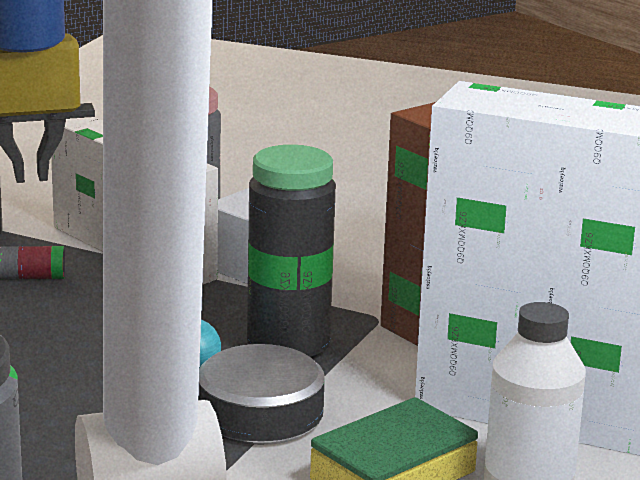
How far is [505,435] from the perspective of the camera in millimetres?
1002

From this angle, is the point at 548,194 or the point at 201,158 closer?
the point at 201,158

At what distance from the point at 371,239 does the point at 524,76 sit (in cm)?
344.5

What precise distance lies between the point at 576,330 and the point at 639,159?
125 millimetres

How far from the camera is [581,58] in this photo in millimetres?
4953

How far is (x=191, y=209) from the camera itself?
0.75 meters

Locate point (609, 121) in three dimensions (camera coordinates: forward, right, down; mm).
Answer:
(1021, 180, -74)

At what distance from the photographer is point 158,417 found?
796 mm

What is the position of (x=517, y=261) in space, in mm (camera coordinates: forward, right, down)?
(1059, 127, 14)

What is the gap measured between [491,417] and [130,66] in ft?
1.32

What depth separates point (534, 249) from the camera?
3.450 ft

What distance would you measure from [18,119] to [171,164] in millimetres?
464

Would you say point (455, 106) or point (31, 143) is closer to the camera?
point (455, 106)

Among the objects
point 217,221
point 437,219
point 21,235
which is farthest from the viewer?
point 21,235

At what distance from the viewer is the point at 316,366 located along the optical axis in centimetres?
110.4

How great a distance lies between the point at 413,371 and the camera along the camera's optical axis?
3.865 feet

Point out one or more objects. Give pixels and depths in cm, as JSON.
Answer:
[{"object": "can", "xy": [263, 393], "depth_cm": 106.7}, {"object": "bottle", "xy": [535, 400], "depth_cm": 98.4}]

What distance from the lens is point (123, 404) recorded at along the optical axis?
79.6cm
